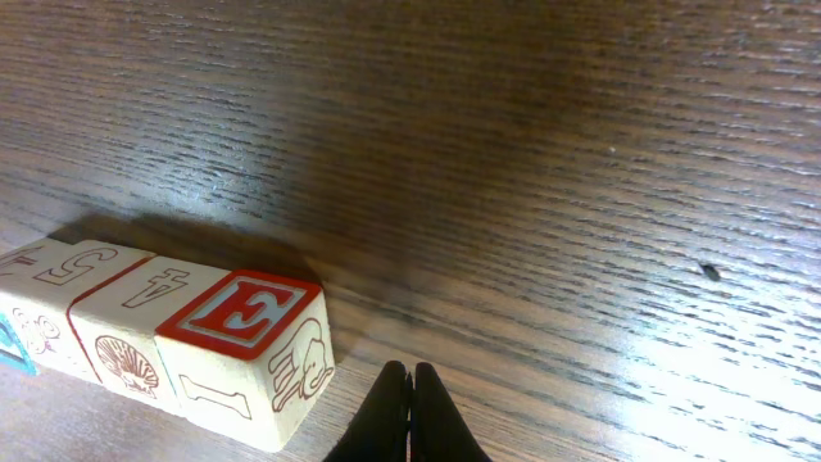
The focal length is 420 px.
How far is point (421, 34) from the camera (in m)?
0.08
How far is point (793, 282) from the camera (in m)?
0.07
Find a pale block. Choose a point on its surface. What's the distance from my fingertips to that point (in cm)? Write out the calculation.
Where the fingertips would meet: at (405, 382), depth ≈ 9.5 cm
Pale block: at (244, 342), depth ≈ 9.4 cm
Ahead = object depth - fingertip depth = 9.4 - 9.5 = -0.1 cm
Right of the fingertips ≈ -3.6 cm
Down from the fingertips ≈ -0.9 cm
Distance = √(ahead² + right² + down²) = √((-0.1)² + (-3.6)² + (-0.9)²) = 3.7 cm
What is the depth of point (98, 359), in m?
0.11
